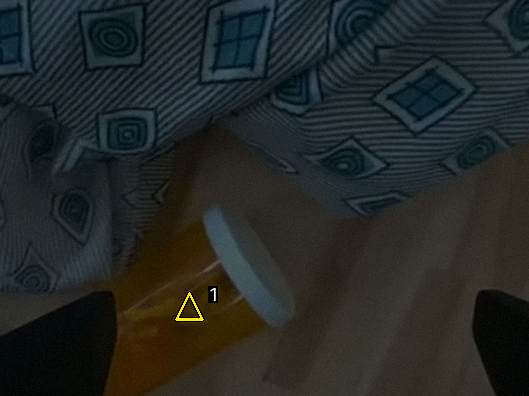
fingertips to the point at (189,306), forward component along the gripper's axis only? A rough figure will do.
5 cm
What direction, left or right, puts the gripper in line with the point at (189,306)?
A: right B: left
B
